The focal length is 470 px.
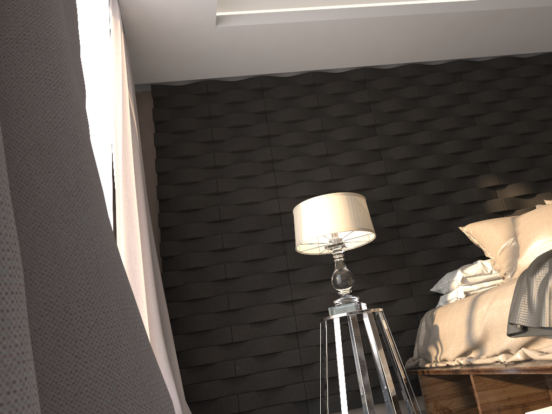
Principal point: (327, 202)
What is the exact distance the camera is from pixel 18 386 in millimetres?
210

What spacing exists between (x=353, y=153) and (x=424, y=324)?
1.28m

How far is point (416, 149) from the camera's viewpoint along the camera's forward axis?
3.51 m

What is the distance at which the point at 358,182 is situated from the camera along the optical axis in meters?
3.36

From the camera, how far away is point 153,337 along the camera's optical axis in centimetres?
225

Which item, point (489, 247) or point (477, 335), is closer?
point (477, 335)

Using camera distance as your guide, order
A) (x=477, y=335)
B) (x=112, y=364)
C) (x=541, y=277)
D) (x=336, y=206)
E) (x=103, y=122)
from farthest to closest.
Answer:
(x=336, y=206) → (x=477, y=335) → (x=103, y=122) → (x=541, y=277) → (x=112, y=364)

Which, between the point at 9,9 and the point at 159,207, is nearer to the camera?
the point at 9,9

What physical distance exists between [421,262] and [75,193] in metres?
2.99

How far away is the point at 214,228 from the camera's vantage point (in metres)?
3.17

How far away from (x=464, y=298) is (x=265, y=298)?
4.10 feet

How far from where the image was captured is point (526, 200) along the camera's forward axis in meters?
3.49

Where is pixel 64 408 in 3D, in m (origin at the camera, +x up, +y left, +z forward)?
(-0.14, 0.18, 0.33)

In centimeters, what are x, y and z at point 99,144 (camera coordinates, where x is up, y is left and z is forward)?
(20, 77, 160)

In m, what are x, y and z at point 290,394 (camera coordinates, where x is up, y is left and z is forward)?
(-1.16, 0.23, 2.85)

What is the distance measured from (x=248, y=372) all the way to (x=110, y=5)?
2213 mm

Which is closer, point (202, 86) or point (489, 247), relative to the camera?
point (489, 247)

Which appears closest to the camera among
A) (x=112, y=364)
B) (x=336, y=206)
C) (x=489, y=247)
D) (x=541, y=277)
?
(x=112, y=364)

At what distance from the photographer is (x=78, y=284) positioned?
1.16 feet

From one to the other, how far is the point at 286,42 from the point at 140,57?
3.22 ft

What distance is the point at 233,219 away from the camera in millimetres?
3197

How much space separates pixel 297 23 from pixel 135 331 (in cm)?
303

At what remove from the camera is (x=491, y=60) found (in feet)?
12.7
